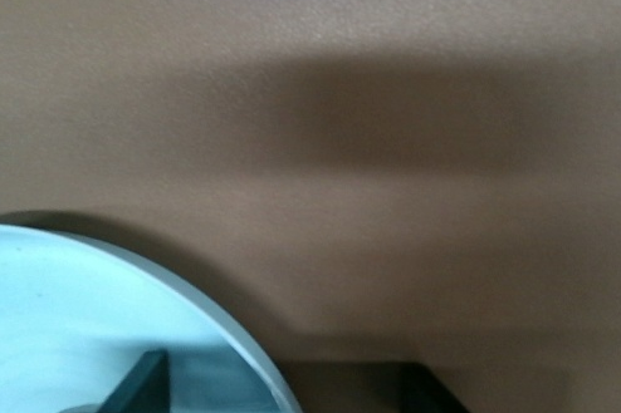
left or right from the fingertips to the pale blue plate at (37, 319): Left.
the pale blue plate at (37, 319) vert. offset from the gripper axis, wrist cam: 0.9 inches up.
